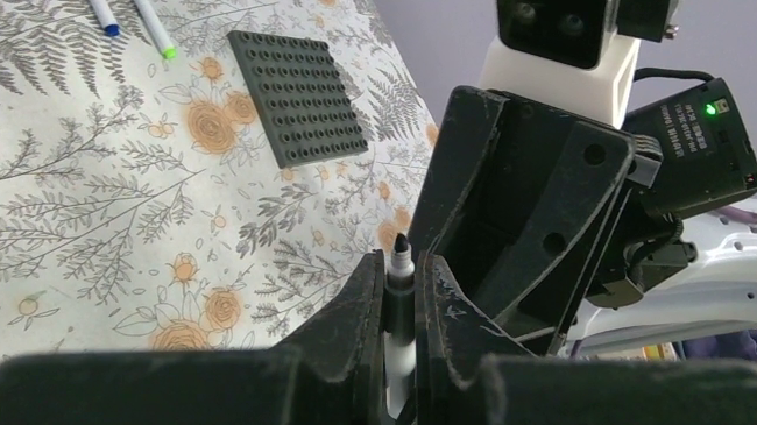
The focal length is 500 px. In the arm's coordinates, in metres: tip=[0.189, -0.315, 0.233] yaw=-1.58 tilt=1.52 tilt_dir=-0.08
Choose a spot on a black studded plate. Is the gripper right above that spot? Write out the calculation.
Black studded plate: pixel (289, 70)
Spot straight below the gripper: (72, 386)
Gap right in the picture: about 0.076 m
Gap up in the picture: about 0.306 m
Picture right, in the arm's axes = (cos(yaw), sin(yaw)) = (cos(-1.58), sin(-1.58)) = (-0.009, -1.000)
Picture up, in the arm's axes = (-sin(yaw), cos(yaw)) = (1.000, -0.009)
Move = gap right * picture right + gap up * picture up = 0.076 * (-0.009, -1.000) + 0.306 * (1.000, -0.009) = (0.305, -0.079) m
New position = tip + move = (0.189, -0.315) + (0.305, -0.079) = (0.494, -0.394) m
Length of the move = sqrt(0.305^2 + (-0.079)^2) = 0.315 m
Lined up (within 0.02 m)? 0.315 >= 0.02, so no
